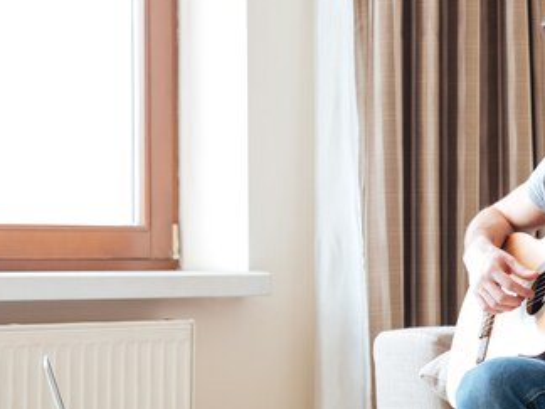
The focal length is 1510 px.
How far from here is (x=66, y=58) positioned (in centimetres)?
335

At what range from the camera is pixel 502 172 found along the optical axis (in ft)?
11.9

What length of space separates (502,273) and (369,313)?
868mm

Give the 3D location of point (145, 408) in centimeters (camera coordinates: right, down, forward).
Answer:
(-26, 42, 309)

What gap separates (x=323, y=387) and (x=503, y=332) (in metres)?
0.94

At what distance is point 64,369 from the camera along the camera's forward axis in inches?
117

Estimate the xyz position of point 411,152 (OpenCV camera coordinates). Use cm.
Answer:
(32, -12, 343)

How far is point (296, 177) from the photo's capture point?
11.2ft

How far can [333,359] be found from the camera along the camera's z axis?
3.34 meters

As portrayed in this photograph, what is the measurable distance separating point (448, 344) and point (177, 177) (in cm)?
98

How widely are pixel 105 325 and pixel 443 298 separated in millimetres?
867

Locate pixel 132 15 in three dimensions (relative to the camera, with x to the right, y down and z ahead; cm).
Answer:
(-32, -42, 344)

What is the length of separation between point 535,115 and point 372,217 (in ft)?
1.96

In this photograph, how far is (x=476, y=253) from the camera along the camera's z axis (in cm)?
259

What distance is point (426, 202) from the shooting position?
3393 mm

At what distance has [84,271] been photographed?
322cm

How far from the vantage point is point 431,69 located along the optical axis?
342 cm

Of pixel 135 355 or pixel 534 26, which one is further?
pixel 534 26

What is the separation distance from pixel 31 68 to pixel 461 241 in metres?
1.05
